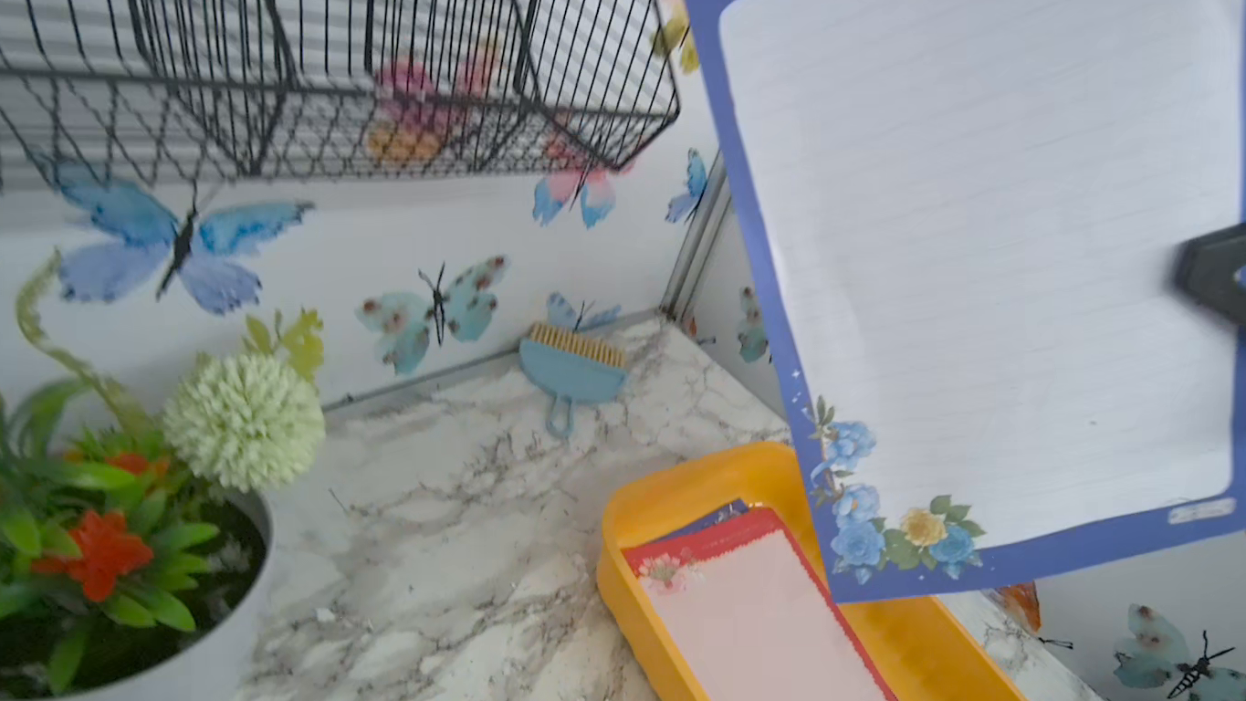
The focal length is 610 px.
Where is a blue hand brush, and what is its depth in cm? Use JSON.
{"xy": [574, 366], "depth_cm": 65.0}
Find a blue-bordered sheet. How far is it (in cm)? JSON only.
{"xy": [994, 50], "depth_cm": 19.3}
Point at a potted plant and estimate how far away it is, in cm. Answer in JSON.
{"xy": [68, 568], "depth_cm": 22.0}
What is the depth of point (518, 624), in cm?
43.3
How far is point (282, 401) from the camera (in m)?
0.295
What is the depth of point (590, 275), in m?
0.707
